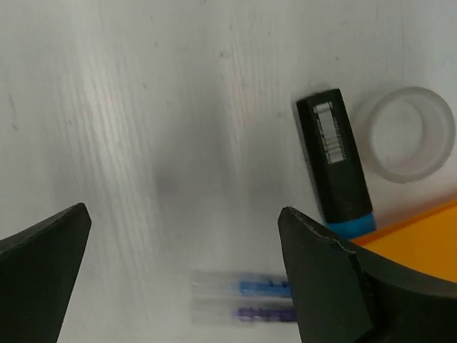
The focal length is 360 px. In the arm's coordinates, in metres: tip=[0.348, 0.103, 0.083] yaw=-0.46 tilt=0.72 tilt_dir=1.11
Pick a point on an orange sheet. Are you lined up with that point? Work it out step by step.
Orange sheet: at (442, 232)
Where the gripper would land if it went straight down: (187, 183)
Offset right in the image ≈ 0.147 m
Offset up in the image ≈ -0.024 m
Image right, in the arm's axes = (cos(yaw), sin(yaw)) = (cos(-0.46), sin(-0.46)) = (0.896, -0.444)
Image up, in the arm's axes = (-sin(yaw), cos(yaw)) = (0.444, 0.896)
Move = offset right × image right + offset up × image up = 0.147 × (0.896, -0.444) + (-0.024) × (0.444, 0.896) = (0.121, -0.087) m
New position = tip + move = (0.348, 0.103) + (0.121, -0.087) = (0.469, 0.016) m
Length of the move = √(0.121² + (-0.087)²) = 0.149 m
Lined up (within 0.02 m)? 0.149 ≥ 0.02, so no
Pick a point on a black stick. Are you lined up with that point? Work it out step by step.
Black stick: at (335, 164)
Where the gripper would land if it went straight down: (187, 183)
Offset right in the image ≈ 0.082 m
Offset up in the image ≈ 0.015 m
Image right, in the arm's axes = (cos(yaw), sin(yaw)) = (cos(-0.46), sin(-0.46)) = (0.896, -0.444)
Image up, in the arm's axes = (-sin(yaw), cos(yaw)) = (0.444, 0.896)
Move = offset right × image right + offset up × image up = 0.082 × (0.896, -0.444) + 0.015 × (0.444, 0.896) = (0.080, -0.023) m
New position = tip + move = (0.348, 0.103) + (0.080, -0.023) = (0.428, 0.080) m
Length of the move = √(0.080² + (-0.023)²) = 0.083 m
Lined up (within 0.02 m)? 0.083 ≥ 0.02, so no
